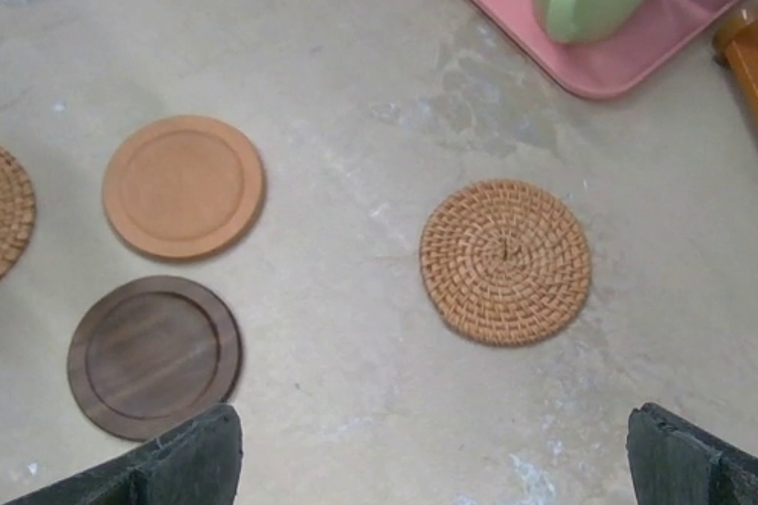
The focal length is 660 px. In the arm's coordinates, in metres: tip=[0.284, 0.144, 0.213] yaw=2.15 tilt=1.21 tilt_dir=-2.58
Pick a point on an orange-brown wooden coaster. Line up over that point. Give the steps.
Orange-brown wooden coaster: pixel (183, 171)
Where the gripper would land: (420, 499)
Gap right in the picture ≈ -0.138 m
Gap up in the picture ≈ 0.182 m
Picture right, in the arm's axes = (cos(yaw), sin(yaw)) = (cos(2.15), sin(2.15)) = (-0.547, 0.837)
Picture up, in the arm's axes = (-sin(yaw), cos(yaw)) = (-0.837, -0.547)
Move = gap right * picture right + gap up * picture up = -0.138 * (-0.547, 0.837) + 0.182 * (-0.837, -0.547) = (-0.077, -0.215) m
Goal = tip + move = (0.284, 0.144) + (-0.077, -0.215) = (0.207, -0.071) m
Distance to move = sqrt((-0.077)^2 + (-0.215)^2) = 0.228 m
Lined up already (within 0.02 m)? 0.228 >= 0.02, so no
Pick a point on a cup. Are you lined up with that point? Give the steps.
Cup: pixel (569, 14)
Where the gripper would land: (420, 499)
Gap right in the picture ≈ 0.077 m
Gap up in the picture ≈ 0.249 m
Picture right, in the arm's axes = (cos(yaw), sin(yaw)) = (cos(2.15), sin(2.15)) = (-0.547, 0.837)
Picture up, in the arm's axes = (-sin(yaw), cos(yaw)) = (-0.837, -0.547)
Move = gap right * picture right + gap up * picture up = 0.077 * (-0.547, 0.837) + 0.249 * (-0.837, -0.547) = (-0.251, -0.072) m
Goal = tip + move = (0.284, 0.144) + (-0.251, -0.072) = (0.033, 0.072) m
Distance to move = sqrt((-0.251)^2 + (-0.072)^2) = 0.261 m
Lined up (within 0.02 m)? 0.261 >= 0.02, so no
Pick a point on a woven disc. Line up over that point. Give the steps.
Woven disc: pixel (502, 240)
Where the gripper would land: (420, 499)
Gap right in the picture ≈ 0.046 m
Gap up in the picture ≈ 0.145 m
Picture right, in the arm's axes = (cos(yaw), sin(yaw)) = (cos(2.15), sin(2.15)) = (-0.547, 0.837)
Picture up, in the arm's axes = (-sin(yaw), cos(yaw)) = (-0.837, -0.547)
Move = gap right * picture right + gap up * picture up = 0.046 * (-0.547, 0.837) + 0.145 * (-0.837, -0.547) = (-0.147, -0.041) m
Goal = tip + move = (0.284, 0.144) + (-0.147, -0.041) = (0.137, 0.103) m
Distance to move = sqrt((-0.147)^2 + (-0.041)^2) = 0.153 m
Lined up already (within 0.02 m)? 0.153 >= 0.02, so no
